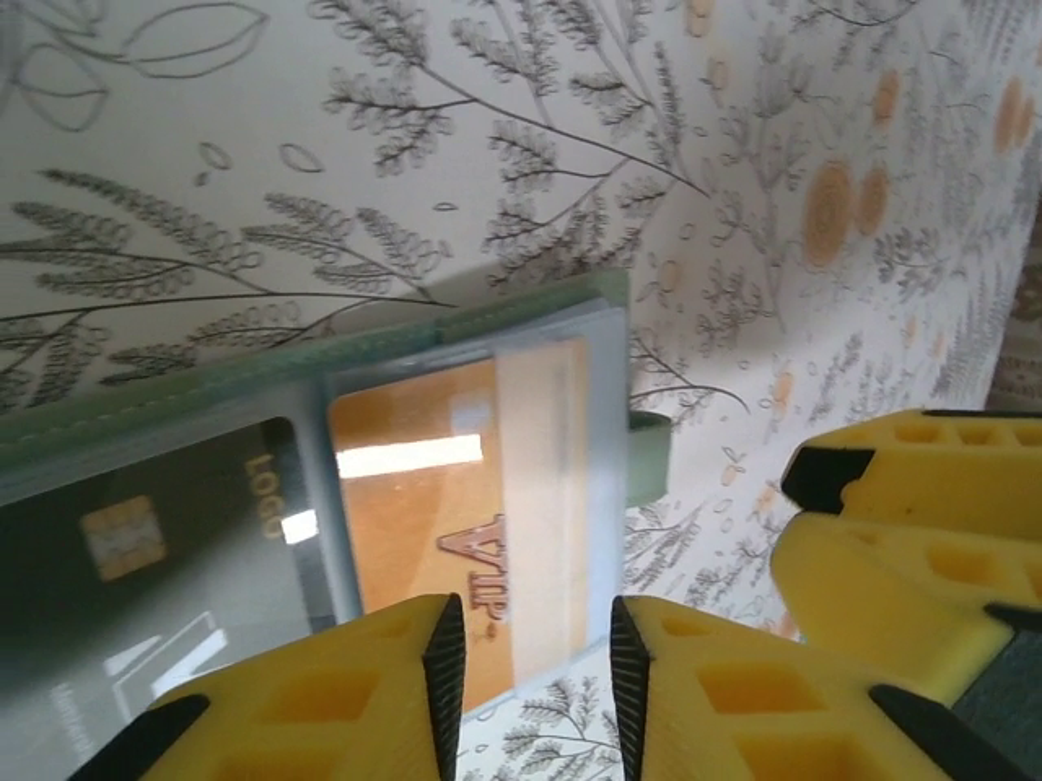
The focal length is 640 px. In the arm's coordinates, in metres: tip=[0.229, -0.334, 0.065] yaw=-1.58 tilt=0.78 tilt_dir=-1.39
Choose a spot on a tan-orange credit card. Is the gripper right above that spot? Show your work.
Tan-orange credit card: at (417, 443)
Where the gripper would land: (397, 529)
Error right in the image ≈ 0.005 m
Error up in the image ≈ 0.017 m
Image right, in the arm's axes = (cos(yaw), sin(yaw)) = (cos(-1.58), sin(-1.58)) = (-0.009, -1.000)
Image up, in the arm's axes = (-sin(yaw), cos(yaw)) = (1.000, -0.009)
Move = error right × image right + error up × image up = 0.005 × (-0.009, -1.000) + 0.017 × (1.000, -0.009) = (0.017, -0.005) m
Target = tip + move = (0.229, -0.334) + (0.017, -0.005) = (0.246, -0.339) m
Length of the move = √(0.017² + (-0.005)²) = 0.018 m
Lined up (within 0.02 m)? 0.018 < 0.02, so yes
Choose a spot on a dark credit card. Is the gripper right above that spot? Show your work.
Dark credit card: at (157, 570)
Where the gripper would land: (397, 529)
Error right in the image ≈ -0.039 m
Error up in the image ≈ 0.009 m (measured parallel to the ground, though from here the point appears below the landing spot)
Image right, in the arm's axes = (cos(yaw), sin(yaw)) = (cos(-1.58), sin(-1.58)) = (-0.009, -1.000)
Image up, in the arm's axes = (-sin(yaw), cos(yaw)) = (1.000, -0.009)
Move = error right × image right + error up × image up = -0.039 × (-0.009, -1.000) + 0.009 × (1.000, -0.009) = (0.009, 0.039) m
Target = tip + move = (0.229, -0.334) + (0.009, 0.039) = (0.238, -0.295) m
Length of the move = √(0.009² + 0.039²) = 0.040 m
Lined up (within 0.02 m)? 0.040 ≥ 0.02, so no
